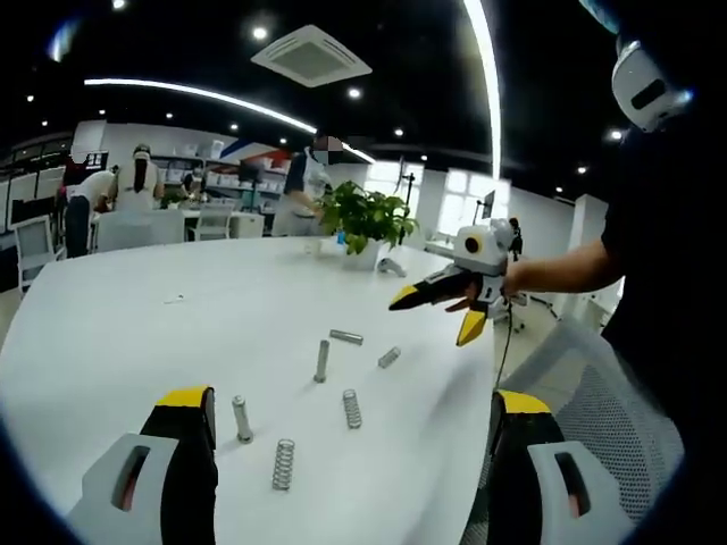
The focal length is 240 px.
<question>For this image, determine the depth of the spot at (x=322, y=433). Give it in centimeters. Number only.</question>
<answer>21</answer>
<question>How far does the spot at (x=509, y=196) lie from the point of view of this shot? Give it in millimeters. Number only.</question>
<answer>4089</answer>
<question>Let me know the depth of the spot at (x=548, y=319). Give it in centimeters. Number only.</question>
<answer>332</answer>
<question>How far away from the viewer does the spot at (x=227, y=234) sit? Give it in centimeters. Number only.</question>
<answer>273</answer>
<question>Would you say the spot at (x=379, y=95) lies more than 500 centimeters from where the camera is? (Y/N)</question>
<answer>N.</answer>
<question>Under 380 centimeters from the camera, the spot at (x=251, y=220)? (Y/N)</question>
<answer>Y.</answer>
